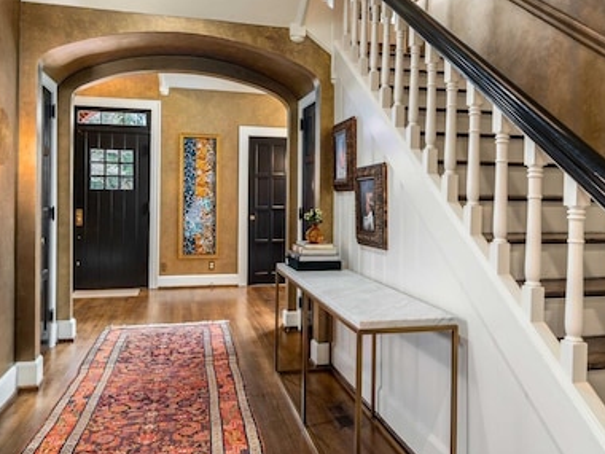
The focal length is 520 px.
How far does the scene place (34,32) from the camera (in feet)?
10.6

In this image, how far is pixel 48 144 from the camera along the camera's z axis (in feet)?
13.4

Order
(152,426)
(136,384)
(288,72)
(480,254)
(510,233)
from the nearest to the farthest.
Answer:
(480,254)
(510,233)
(152,426)
(136,384)
(288,72)

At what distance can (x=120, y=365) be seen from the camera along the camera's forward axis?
12.6 ft

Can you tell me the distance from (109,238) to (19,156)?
142 inches

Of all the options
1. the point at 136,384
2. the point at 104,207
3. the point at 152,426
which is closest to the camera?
the point at 152,426

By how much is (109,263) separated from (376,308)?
17.4ft

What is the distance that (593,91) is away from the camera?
2444mm

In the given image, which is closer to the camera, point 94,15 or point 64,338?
point 94,15

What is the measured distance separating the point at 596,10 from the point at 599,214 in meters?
0.99

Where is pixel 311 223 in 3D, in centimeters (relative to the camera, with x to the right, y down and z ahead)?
(7, -3, 371)

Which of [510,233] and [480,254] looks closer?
[480,254]

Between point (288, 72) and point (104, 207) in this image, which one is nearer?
point (288, 72)

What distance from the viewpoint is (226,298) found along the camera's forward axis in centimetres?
632

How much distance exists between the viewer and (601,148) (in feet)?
7.84

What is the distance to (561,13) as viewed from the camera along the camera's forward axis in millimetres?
2623

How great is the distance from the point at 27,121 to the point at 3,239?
2.51ft

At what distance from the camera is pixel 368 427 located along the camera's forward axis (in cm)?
290

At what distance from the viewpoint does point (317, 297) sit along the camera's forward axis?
2649mm

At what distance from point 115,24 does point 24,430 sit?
2.43 m

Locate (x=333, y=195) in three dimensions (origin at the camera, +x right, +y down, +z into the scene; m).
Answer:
(0.23, -0.24, 3.84)

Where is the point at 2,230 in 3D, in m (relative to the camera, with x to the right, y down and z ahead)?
(-1.73, 0.01, 3.06)

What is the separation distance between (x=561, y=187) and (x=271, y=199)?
4961mm
